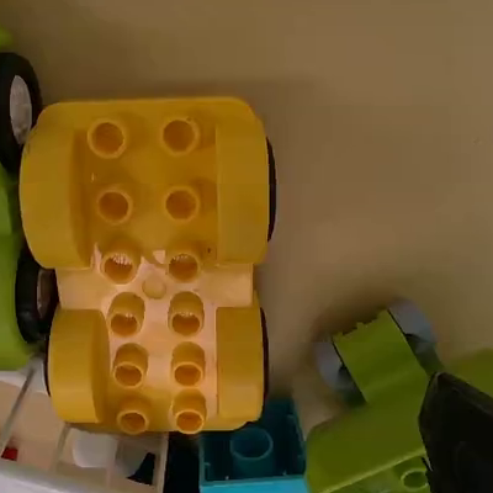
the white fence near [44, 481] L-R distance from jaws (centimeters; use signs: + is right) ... -4
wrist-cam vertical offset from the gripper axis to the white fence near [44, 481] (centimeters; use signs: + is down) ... +4
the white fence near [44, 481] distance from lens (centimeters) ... 12
